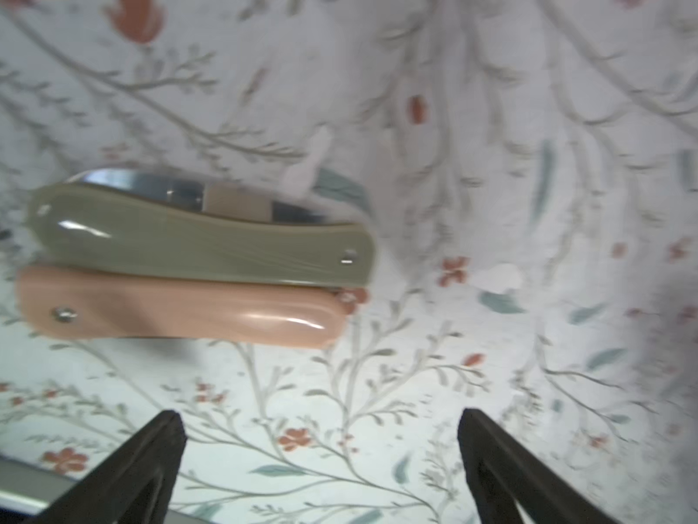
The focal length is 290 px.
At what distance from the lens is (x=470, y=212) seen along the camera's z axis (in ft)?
0.378

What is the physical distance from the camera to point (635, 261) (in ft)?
0.500

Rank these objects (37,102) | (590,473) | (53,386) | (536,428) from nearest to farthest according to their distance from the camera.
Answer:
1. (37,102)
2. (53,386)
3. (536,428)
4. (590,473)

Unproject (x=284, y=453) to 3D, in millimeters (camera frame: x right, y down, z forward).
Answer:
(-31, 84, 136)

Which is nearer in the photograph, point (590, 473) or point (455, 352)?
point (455, 352)

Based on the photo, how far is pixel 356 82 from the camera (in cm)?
8.7

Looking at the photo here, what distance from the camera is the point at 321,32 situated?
3.14 inches

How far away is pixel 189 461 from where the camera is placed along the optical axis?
0.122 meters

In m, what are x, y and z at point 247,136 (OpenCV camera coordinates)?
(-0.030, -0.034, 0.084)

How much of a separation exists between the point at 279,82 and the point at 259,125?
0.012 metres

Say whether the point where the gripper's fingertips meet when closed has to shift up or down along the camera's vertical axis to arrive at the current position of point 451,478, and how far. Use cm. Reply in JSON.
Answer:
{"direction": "down", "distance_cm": 7.3}

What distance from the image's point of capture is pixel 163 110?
0.247 ft

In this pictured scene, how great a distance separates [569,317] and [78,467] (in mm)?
226

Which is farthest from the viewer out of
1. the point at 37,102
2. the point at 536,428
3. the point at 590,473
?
the point at 590,473

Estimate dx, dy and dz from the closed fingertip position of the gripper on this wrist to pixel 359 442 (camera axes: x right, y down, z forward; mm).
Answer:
(12, 34, 52)

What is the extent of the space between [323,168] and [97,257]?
0.224 feet

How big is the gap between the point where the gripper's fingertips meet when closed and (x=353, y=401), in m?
0.042

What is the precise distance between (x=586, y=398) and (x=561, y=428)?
0.077 feet

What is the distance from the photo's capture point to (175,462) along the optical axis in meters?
0.091

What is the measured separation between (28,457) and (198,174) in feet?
0.395

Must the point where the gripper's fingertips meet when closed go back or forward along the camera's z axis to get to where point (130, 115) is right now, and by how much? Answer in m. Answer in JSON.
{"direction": "back", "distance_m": 0.022}

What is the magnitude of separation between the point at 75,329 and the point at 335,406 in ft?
0.329

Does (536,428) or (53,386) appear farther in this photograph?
(536,428)

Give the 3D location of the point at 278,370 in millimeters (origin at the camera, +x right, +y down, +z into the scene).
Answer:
(-29, 41, 117)

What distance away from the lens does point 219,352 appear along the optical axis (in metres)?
0.106

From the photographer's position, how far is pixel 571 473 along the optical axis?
22.1cm

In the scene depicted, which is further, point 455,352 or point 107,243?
point 455,352
